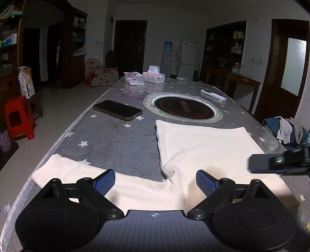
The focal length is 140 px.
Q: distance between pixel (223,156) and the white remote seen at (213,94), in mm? 526 mm
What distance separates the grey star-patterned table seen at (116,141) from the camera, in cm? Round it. 30 cm
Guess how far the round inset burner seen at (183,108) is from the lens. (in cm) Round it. 53 cm
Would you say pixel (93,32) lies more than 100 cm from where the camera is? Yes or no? Yes
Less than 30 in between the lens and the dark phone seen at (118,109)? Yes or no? Yes
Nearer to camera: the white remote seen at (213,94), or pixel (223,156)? Pixel (223,156)
